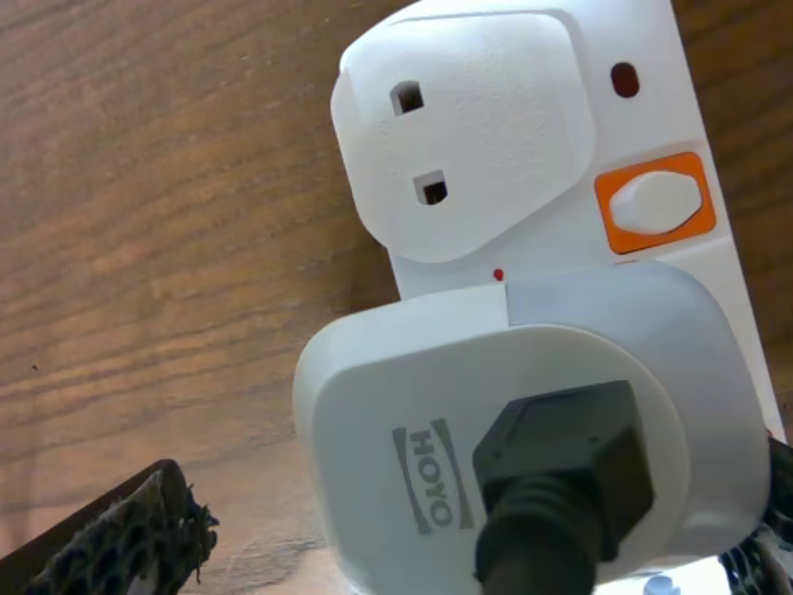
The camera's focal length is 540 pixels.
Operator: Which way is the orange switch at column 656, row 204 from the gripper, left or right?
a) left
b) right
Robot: b) right
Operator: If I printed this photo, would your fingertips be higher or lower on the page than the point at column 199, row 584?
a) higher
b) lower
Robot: a) higher
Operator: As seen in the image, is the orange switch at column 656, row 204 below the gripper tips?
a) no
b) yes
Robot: a) no
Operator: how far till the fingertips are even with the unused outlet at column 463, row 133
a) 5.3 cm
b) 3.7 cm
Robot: b) 3.7 cm
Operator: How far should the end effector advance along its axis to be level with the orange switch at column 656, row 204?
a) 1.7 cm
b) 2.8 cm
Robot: b) 2.8 cm
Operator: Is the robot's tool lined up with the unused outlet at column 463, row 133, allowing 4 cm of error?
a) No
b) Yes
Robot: a) No
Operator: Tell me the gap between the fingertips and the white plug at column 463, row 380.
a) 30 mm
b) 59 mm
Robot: a) 30 mm
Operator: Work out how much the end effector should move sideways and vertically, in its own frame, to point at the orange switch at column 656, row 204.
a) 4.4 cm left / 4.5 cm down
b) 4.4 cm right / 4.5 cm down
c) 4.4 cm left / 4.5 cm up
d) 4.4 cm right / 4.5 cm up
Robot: d) 4.4 cm right / 4.5 cm up
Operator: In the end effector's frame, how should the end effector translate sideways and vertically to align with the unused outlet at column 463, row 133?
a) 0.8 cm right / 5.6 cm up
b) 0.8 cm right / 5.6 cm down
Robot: a) 0.8 cm right / 5.6 cm up
